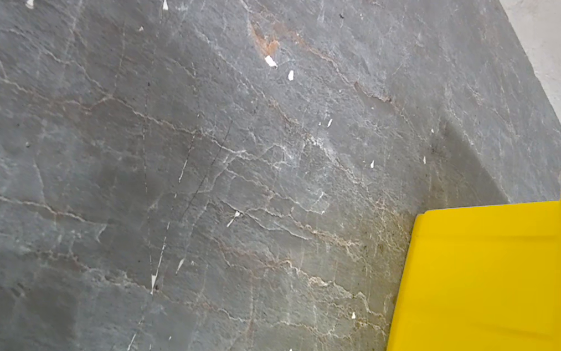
How far from the surface at (x=467, y=260) is the surface at (x=267, y=8)? Use a full sentence.

The real-world distance between the surface at (x=267, y=8) and the surface at (x=467, y=260) is approximately 15.9 cm.

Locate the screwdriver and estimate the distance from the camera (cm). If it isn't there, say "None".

None

Point to the bin. If it isn't there, say "None".

(x=513, y=322)

